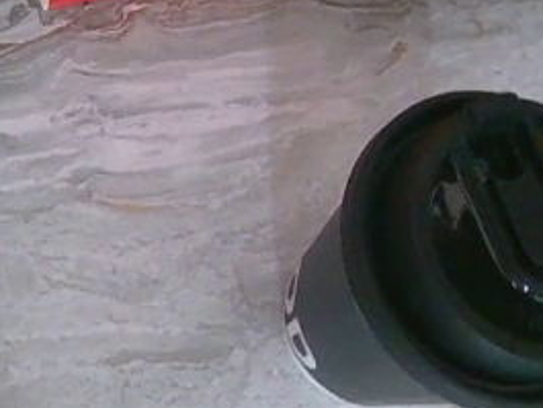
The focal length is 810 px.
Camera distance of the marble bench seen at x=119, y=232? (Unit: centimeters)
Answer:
Around 29.9 cm.
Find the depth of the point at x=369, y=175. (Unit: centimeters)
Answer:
Around 20.6 cm.
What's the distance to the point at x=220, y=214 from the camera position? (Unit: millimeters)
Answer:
Around 313 mm.
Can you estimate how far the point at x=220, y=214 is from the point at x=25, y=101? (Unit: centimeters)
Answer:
Around 8.6 cm.
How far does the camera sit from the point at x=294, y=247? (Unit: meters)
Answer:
Around 0.317 m.
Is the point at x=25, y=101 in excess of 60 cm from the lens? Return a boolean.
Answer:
False
